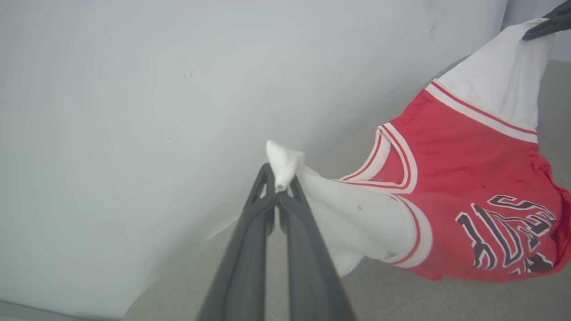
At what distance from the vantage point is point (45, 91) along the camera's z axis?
1.153 feet

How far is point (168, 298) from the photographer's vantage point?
0.352 metres

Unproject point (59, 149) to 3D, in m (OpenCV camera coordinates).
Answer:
(-0.436, -0.007, 0.407)

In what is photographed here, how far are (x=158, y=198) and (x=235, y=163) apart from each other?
21.3 centimetres

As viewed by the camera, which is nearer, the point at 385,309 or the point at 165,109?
the point at 385,309

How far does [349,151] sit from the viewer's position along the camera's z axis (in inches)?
18.31

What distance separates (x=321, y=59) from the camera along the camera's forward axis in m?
0.520

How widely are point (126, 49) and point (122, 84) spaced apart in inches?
2.48

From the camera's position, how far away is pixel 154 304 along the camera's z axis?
0.354 m

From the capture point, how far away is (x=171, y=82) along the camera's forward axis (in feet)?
1.393

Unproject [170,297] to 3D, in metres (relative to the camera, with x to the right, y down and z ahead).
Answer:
(-0.188, 0.240, 0.353)

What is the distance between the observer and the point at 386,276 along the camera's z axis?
0.280 m

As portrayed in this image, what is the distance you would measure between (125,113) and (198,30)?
0.710ft

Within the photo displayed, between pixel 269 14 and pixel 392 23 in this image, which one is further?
pixel 392 23

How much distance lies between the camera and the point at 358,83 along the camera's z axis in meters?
0.600

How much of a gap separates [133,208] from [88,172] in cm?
12.9

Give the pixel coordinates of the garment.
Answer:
(464, 187)

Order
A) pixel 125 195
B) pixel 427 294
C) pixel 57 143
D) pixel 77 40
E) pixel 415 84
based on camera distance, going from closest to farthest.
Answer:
pixel 427 294
pixel 77 40
pixel 57 143
pixel 125 195
pixel 415 84
